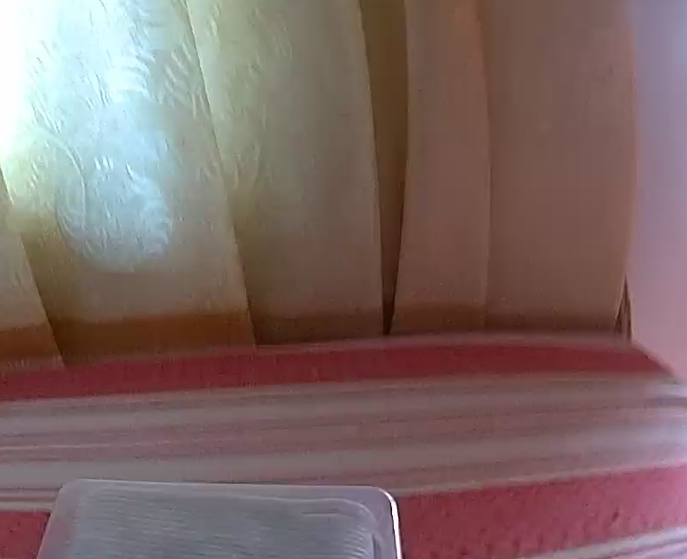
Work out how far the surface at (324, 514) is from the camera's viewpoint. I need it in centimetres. Approx. 10 cm
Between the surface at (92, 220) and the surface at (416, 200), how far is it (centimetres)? Approx. 23 cm
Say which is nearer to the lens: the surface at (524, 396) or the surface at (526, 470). The surface at (526, 470)
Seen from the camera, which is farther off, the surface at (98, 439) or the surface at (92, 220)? The surface at (92, 220)
